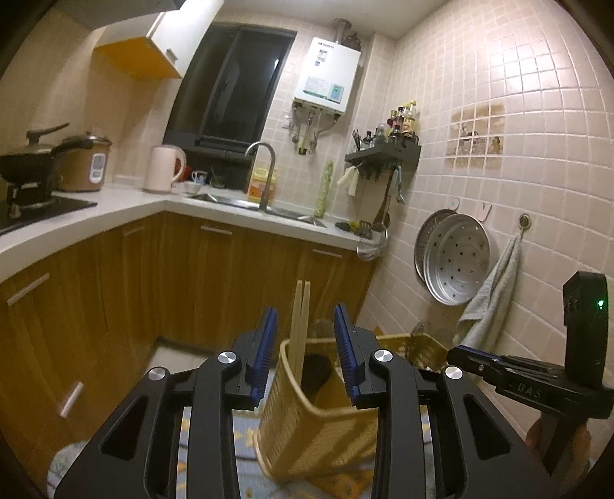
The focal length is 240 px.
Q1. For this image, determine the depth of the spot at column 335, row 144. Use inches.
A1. 56.6

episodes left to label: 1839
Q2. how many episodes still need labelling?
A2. There are 1839 episodes left to label.

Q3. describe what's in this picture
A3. A tiled kitchen with a white counter over wood-look cabinets, a sink, a wall-mounted water heater and hanging cookware, with a black gripper in front of a yellowish basket of utensils.

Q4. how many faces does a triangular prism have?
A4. A triangular prism has five faces.

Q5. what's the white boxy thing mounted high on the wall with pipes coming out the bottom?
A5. A wall-mounted water heater

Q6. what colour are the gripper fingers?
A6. The gripper fingers are black.

